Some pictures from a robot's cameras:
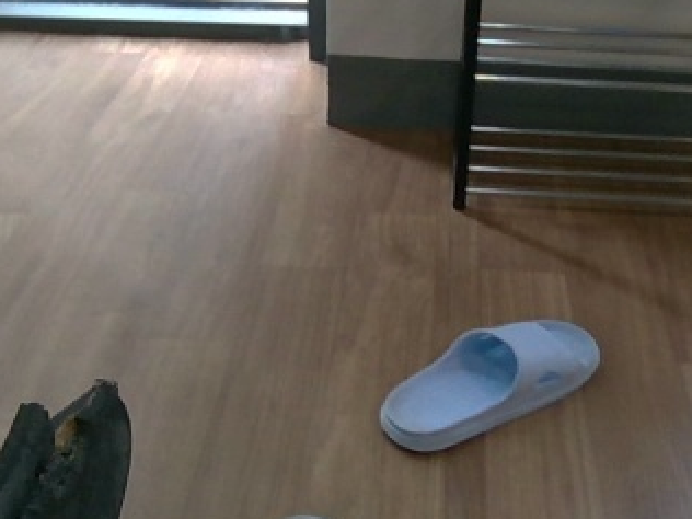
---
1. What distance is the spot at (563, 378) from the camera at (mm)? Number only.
824
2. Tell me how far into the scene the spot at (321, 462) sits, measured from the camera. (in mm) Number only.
784
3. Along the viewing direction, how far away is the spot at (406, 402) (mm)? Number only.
806
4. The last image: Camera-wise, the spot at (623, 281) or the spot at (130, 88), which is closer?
spot at (623, 281)
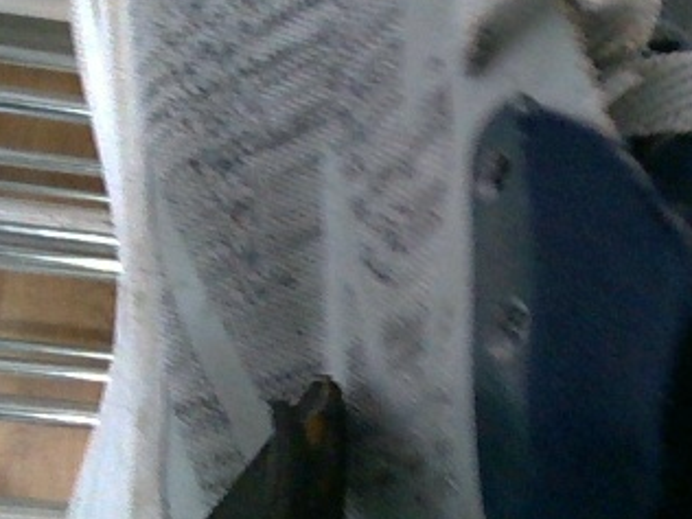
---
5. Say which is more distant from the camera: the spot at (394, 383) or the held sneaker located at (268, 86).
held sneaker located at (268, 86)
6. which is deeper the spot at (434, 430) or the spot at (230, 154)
spot at (230, 154)
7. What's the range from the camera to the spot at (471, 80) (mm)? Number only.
79
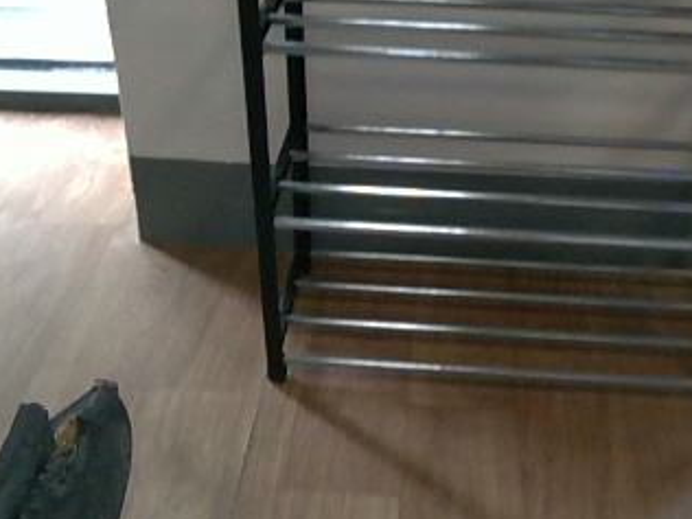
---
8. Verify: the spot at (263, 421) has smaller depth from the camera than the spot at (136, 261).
Yes
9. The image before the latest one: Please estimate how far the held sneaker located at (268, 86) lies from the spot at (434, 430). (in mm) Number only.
49
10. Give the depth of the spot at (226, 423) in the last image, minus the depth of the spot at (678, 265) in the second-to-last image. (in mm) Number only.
728
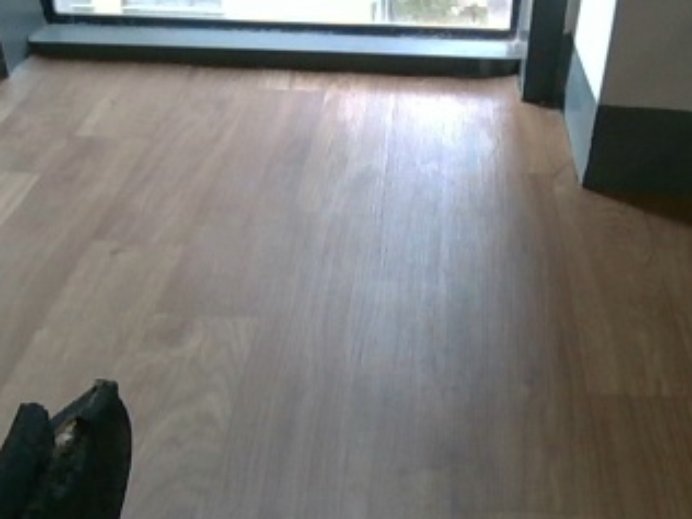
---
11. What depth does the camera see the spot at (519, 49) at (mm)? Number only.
1393
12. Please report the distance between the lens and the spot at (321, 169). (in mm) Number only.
1153
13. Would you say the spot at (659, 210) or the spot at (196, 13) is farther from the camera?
spot at (196, 13)
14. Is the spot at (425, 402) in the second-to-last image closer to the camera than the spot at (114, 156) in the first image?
Yes
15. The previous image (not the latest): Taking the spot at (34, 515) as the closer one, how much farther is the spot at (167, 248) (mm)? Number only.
938
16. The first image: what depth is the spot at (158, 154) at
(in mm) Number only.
1256
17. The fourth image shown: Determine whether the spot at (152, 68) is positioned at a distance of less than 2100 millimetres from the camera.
Yes
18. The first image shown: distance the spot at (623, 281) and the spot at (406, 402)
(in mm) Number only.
340
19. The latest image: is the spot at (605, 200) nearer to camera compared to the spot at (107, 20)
Yes
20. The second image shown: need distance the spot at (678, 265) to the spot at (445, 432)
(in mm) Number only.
27
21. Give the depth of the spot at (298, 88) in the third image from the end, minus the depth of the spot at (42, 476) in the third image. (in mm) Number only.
23
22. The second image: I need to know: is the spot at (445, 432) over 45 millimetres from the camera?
Yes
